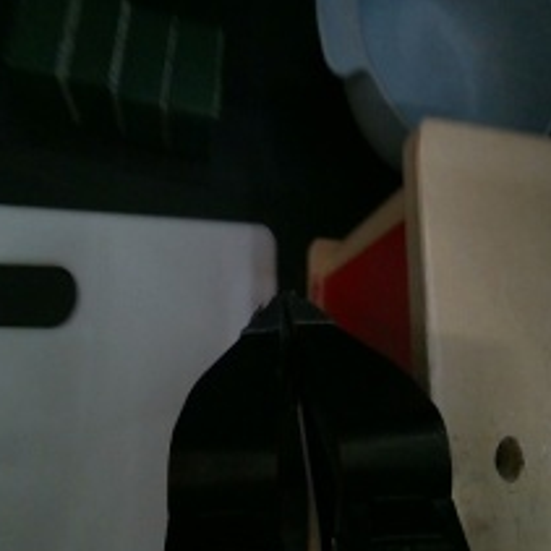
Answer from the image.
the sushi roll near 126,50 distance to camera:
18.9 centimetres
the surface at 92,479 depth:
19.1 centimetres
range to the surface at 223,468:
7.1 centimetres
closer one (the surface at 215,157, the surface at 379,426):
The surface at 379,426
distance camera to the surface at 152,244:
21.3 centimetres
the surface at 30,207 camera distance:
20.2 centimetres
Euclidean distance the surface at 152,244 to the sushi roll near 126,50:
7.2 centimetres
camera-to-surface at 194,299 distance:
21.4 centimetres
